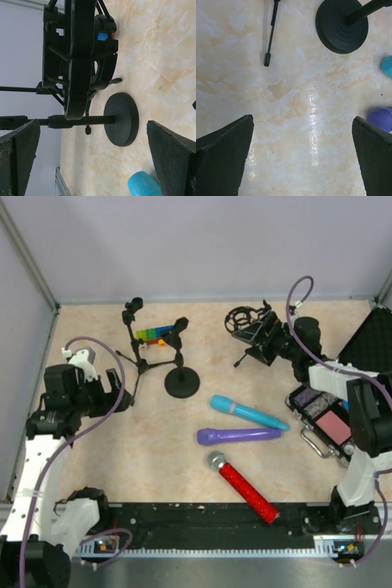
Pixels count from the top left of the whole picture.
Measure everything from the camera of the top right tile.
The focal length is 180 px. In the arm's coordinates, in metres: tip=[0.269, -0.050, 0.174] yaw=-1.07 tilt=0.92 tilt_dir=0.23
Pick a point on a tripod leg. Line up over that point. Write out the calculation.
Tripod leg: at (267, 59)
Where the gripper would land: (269, 110)
Gap right in the picture ≈ -0.008 m
Gap up in the picture ≈ 0.082 m
Picture right, in the arm's axes = (cos(yaw), sin(yaw)) = (cos(-1.07), sin(-1.07)) = (0.480, -0.877)
Picture up, in the arm's axes = (-sin(yaw), cos(yaw)) = (0.877, 0.480)
Move = gap right * picture right + gap up * picture up = -0.008 * (0.480, -0.877) + 0.082 * (0.877, 0.480) = (0.068, 0.046) m
New position = tip + move = (0.269, -0.050) + (0.068, 0.046) = (0.337, -0.004) m
Distance to move = sqrt(0.068^2 + 0.046^2) = 0.082 m
Lined up before moving (within 0.02 m)? 0.082 >= 0.02, so no
